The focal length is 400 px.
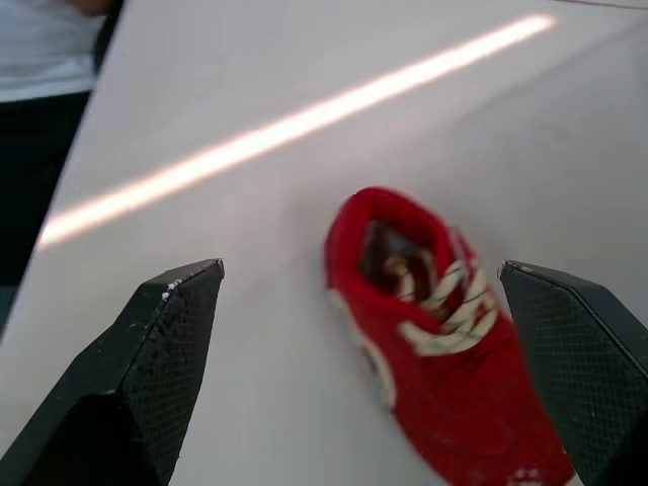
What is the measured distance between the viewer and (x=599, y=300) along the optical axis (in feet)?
0.234

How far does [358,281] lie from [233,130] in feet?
0.471

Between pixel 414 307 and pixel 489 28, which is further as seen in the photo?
pixel 489 28

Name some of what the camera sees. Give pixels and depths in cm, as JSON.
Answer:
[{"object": "loose red shoe", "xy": [435, 335], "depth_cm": 16.1}]

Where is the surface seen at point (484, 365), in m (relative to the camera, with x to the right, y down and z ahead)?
(0.068, 0.053, 0.171)

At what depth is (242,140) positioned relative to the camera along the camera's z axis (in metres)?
0.255

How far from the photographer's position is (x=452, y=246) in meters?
0.171

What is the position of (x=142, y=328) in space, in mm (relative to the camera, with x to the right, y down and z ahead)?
(-30, 14, 64)

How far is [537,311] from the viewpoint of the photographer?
3.39 inches

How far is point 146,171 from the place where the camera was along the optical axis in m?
0.246

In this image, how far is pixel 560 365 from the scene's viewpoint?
78 millimetres

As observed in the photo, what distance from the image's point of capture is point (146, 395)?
6.2cm

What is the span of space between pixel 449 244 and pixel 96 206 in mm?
203

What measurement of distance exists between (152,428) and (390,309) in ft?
0.371

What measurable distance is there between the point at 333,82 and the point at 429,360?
195 millimetres

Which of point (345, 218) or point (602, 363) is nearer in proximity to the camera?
point (602, 363)

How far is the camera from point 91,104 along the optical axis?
26.3 cm

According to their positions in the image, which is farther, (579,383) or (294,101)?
(294,101)
